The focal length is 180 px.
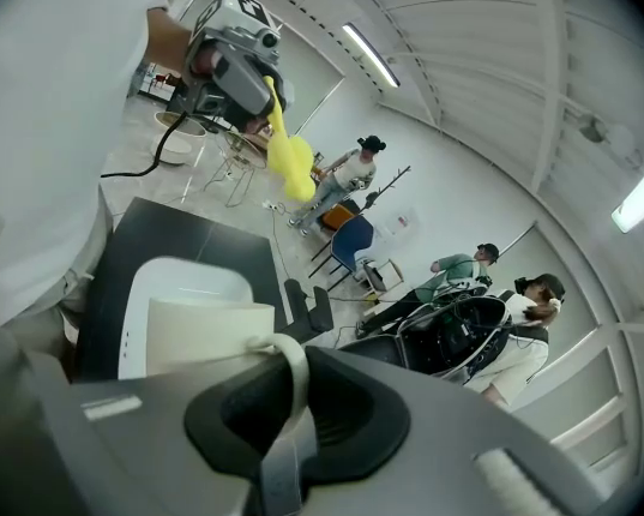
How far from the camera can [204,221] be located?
19.89 inches

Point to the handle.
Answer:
(294, 371)

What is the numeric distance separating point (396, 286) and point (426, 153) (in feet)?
8.02

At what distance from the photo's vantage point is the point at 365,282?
2996 mm

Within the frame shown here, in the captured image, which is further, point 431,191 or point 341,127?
point 341,127

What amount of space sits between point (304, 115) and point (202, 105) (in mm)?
4781

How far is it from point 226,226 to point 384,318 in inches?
67.51

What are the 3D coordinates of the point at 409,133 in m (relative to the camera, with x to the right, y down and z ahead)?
(1.778, -2.457, 3.051)

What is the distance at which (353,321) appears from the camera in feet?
7.02

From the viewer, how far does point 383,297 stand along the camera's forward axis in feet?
7.97

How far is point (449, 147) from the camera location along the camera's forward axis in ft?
8.20

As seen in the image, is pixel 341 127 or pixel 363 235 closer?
pixel 363 235

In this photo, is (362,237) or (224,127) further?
(224,127)

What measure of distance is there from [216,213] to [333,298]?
1664mm

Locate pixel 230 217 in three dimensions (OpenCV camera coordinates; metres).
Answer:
(-1.006, -0.453, 1.832)

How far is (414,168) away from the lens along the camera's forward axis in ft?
9.47

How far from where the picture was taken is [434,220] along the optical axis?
2529 mm

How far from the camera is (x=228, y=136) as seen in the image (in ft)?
10.25
